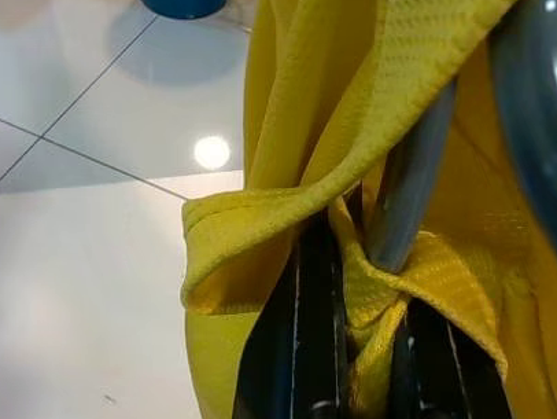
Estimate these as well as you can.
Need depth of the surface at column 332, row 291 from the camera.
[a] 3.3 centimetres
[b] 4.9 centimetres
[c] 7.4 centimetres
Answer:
[c] 7.4 centimetres
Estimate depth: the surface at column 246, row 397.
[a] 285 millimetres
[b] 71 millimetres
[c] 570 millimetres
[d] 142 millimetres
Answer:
[b] 71 millimetres
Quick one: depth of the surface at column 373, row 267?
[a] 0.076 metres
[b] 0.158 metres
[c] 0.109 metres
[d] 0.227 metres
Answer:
[a] 0.076 metres
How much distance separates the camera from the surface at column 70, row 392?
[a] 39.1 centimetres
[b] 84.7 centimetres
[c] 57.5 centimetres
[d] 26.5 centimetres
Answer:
[b] 84.7 centimetres
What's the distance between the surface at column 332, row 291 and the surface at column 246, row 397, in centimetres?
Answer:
1.7 centimetres
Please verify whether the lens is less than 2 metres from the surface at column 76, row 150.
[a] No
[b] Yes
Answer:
[b] Yes
